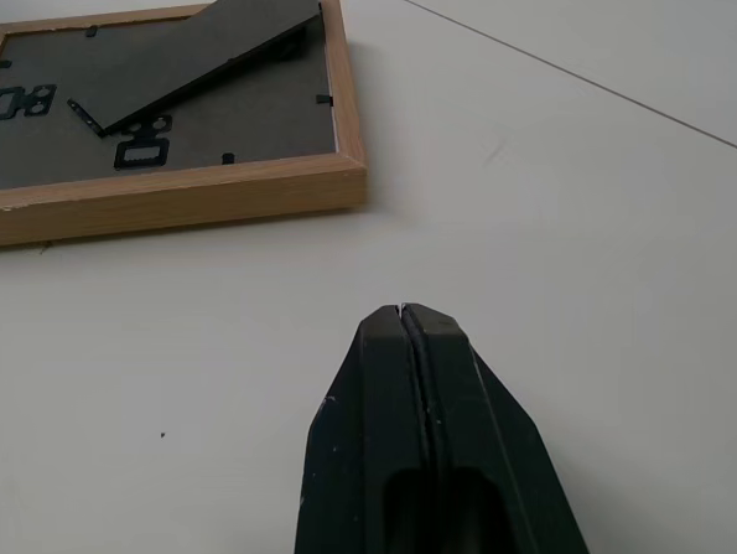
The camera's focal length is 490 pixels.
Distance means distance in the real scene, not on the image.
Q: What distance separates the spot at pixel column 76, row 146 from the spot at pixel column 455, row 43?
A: 18.7 cm.
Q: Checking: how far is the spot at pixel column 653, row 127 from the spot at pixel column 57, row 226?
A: 25.7 cm.
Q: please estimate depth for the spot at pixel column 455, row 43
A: 25.4 cm.
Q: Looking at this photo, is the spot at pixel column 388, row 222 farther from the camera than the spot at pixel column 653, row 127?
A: No.
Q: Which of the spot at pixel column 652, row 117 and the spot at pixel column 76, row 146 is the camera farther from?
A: The spot at pixel column 652, row 117.
